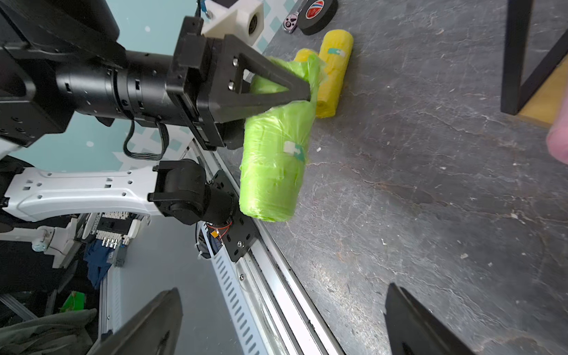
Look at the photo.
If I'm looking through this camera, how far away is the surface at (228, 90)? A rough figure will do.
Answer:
0.18 meters
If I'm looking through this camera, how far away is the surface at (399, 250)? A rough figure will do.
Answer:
0.27 meters
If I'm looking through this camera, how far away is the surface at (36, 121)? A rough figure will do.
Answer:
0.19 meters
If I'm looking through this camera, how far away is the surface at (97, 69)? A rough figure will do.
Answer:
0.18 meters
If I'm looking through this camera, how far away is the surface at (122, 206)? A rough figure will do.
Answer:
0.35 meters
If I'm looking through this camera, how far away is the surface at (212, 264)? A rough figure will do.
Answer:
0.45 meters
